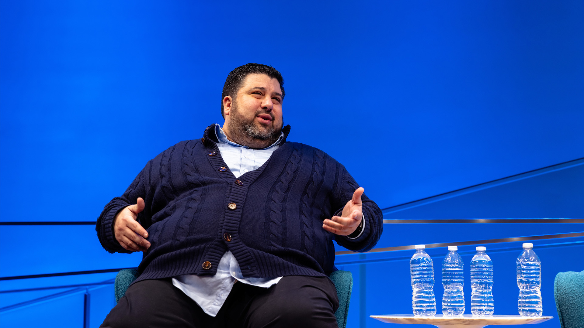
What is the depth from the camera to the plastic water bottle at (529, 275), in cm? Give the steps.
Edge pixels: (527, 243), (530, 316)
Real size across the view ~ 29.3 cm
Size in the image = sqrt((530 - 527)**2 + (316 - 243)**2) = 73 px
Focal length ~ 980 px
Depth = focal length * real size / size in the image = 980 * 29.3 / 73 = 393.3 cm
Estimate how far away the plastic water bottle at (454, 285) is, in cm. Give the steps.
Edge pixels: (452, 246), (453, 315)
Real size across the view ~ 28.5 cm
Size in the image = sqrt((453 - 452)**2 + (315 - 246)**2) = 69 px
Depth = focal length * real size / size in the image = 980 * 28.5 / 69 = 404.8 cm
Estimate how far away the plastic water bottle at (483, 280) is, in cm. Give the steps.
Edge pixels: (481, 246), (482, 315)
Real size across the view ~ 28.0 cm
Size in the image = sqrt((482 - 481)**2 + (315 - 246)**2) = 69 px
Depth = focal length * real size / size in the image = 980 * 28.0 / 69 = 397.7 cm
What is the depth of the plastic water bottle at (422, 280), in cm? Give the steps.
Edge pixels: (420, 244), (425, 316)
Real size across the view ~ 28.7 cm
Size in the image = sqrt((425 - 420)**2 + (316 - 244)**2) = 72 px
Depth = focal length * real size / size in the image = 980 * 28.7 / 72 = 390.6 cm
